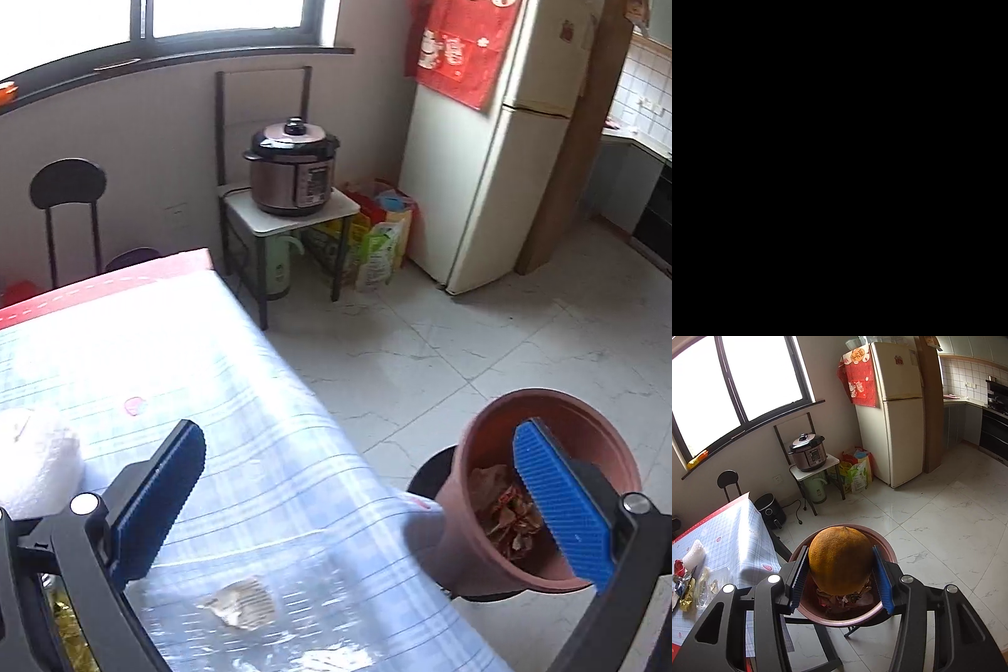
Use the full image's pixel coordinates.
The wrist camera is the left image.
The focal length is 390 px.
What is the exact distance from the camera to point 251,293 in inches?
55.30

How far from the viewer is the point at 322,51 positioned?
113.6cm

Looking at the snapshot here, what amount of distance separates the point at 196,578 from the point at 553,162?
5.840ft

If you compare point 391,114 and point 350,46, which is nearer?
point 350,46

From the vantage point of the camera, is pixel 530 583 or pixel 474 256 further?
pixel 474 256

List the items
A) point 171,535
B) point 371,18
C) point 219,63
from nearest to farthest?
1. point 171,535
2. point 219,63
3. point 371,18

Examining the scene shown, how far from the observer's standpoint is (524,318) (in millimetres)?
1609

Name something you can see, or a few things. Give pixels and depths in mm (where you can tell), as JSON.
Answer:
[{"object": "white wad", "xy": [29, 461]}, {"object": "pressure cooker", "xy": [292, 172], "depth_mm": 1042}, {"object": "chair", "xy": [68, 184], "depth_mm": 722}, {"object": "blue checked tablecloth", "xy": [122, 354], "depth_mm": 393}, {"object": "fridge", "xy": [493, 128], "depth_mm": 1111}, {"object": "pot", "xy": [543, 410]}]

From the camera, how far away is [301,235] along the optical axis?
63.42 inches

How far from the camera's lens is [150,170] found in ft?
3.724

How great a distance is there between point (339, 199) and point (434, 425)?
2.741 ft

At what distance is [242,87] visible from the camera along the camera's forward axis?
3.609ft

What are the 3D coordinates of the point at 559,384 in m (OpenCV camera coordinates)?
(0.887, 0.205, 1.357)

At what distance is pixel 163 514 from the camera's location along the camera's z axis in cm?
8.2

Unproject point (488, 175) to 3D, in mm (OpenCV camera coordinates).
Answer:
(538, -568, 1213)

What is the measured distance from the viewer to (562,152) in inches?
53.51

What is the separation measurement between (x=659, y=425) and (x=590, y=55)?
1622mm

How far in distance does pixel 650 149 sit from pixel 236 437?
3.167 meters
